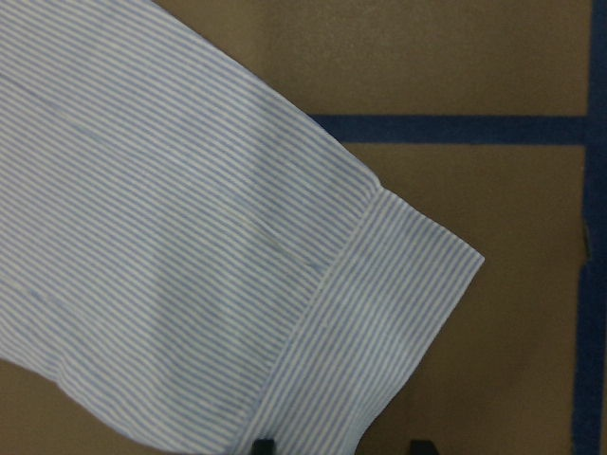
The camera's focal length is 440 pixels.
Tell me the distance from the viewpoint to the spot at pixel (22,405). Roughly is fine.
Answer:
0.17 m
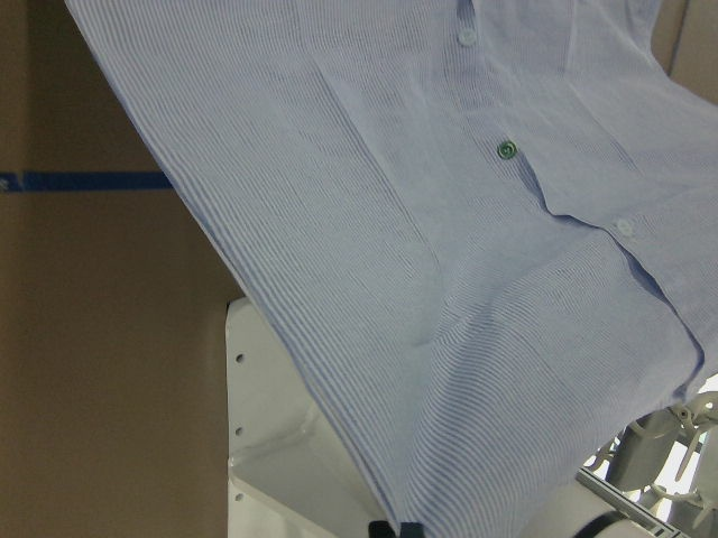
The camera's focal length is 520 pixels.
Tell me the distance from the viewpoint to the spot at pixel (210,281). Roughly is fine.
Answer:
0.34 m
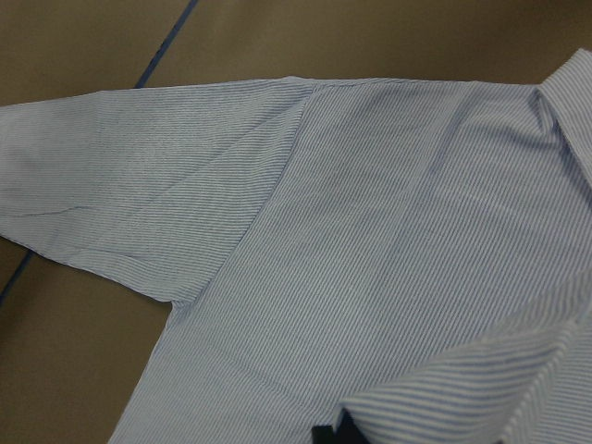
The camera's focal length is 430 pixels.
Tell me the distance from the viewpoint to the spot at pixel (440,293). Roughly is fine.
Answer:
0.29 m
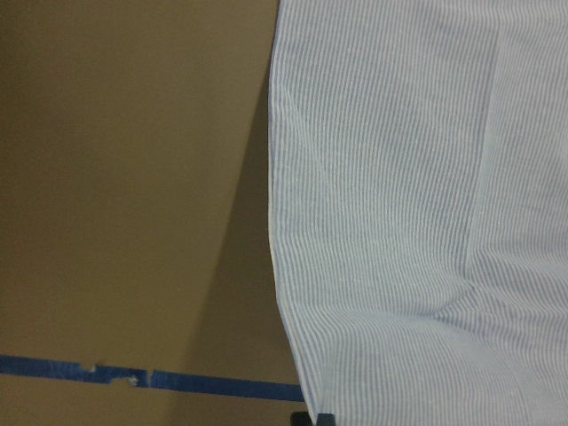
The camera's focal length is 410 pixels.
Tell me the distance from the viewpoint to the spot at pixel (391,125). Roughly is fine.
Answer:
0.24 m
